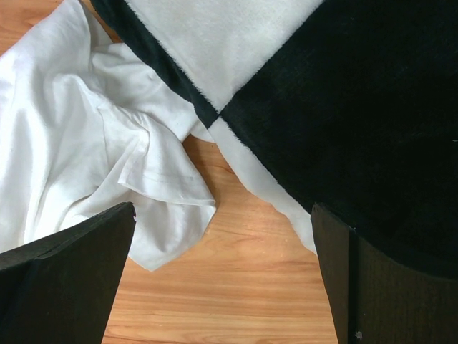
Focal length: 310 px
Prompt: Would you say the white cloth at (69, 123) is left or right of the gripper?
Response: left

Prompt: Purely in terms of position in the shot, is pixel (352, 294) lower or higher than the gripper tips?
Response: lower

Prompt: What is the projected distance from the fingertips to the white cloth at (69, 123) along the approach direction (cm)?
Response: 9.1

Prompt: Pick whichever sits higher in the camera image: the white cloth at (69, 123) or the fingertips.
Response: the white cloth at (69, 123)

